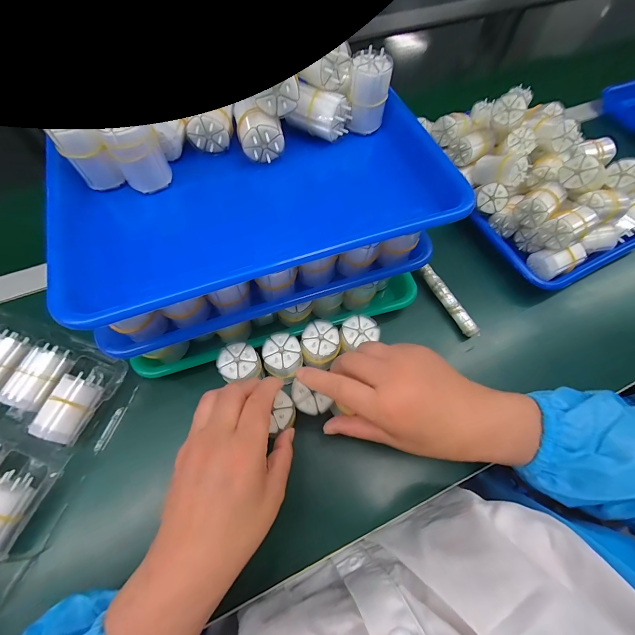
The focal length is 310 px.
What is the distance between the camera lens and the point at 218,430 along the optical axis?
0.227 metres

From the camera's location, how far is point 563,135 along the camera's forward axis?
0.399m

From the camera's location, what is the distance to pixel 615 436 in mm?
233

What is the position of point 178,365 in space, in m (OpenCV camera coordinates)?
(-0.157, 0.055, 0.353)

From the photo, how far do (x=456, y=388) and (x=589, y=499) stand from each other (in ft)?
0.382

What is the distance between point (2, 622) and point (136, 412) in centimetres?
18.5

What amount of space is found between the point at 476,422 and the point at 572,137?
40.5 cm

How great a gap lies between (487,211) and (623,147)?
45.0 cm

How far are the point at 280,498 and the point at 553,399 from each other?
9.30 inches

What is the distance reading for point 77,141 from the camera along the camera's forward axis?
0.803ft

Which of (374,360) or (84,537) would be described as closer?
(374,360)

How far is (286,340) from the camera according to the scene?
1.021 ft

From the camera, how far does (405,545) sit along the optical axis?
22.7cm

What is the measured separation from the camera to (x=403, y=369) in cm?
24.8

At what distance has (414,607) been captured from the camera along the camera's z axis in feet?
0.583

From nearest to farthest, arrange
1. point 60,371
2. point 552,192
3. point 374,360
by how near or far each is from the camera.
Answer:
1. point 374,360
2. point 60,371
3. point 552,192

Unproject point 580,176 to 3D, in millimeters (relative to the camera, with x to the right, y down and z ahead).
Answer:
(323, -173, 383)

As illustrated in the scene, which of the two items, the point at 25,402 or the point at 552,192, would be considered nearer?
the point at 25,402

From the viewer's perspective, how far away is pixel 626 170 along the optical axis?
39.8 cm

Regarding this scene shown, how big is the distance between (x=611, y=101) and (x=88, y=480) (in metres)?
1.008

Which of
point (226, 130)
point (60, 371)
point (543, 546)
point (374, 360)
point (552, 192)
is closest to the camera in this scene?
point (543, 546)

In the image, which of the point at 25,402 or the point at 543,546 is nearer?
the point at 543,546

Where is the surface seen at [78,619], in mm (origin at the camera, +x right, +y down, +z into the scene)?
(-165, 209, 215)
